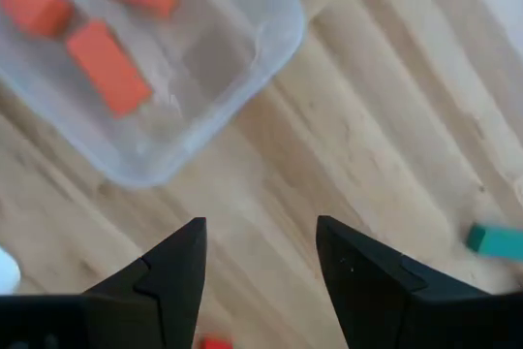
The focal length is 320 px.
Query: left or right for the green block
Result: Right
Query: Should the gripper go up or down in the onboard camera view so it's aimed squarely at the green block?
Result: Down
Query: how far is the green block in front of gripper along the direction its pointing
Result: 149 millimeters
